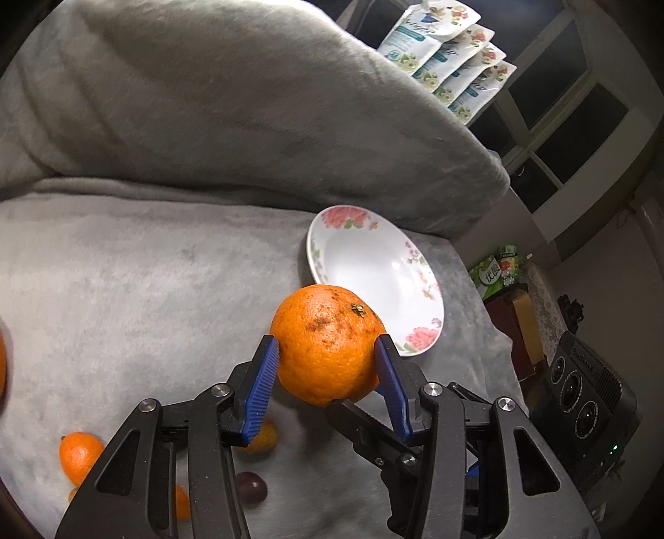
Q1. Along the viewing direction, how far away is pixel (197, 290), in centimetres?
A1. 17.5 cm.

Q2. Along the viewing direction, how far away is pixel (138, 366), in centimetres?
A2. 12.3 cm.

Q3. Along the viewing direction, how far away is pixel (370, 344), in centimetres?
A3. 12.3 cm.

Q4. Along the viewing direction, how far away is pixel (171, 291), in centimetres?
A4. 16.3 cm.

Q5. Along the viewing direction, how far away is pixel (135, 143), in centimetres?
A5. 14.1 cm.

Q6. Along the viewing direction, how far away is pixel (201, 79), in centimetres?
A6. 12.2 cm.

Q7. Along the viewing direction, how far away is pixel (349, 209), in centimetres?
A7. 28.8 cm.

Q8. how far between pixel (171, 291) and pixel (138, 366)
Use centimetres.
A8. 6.1 cm.

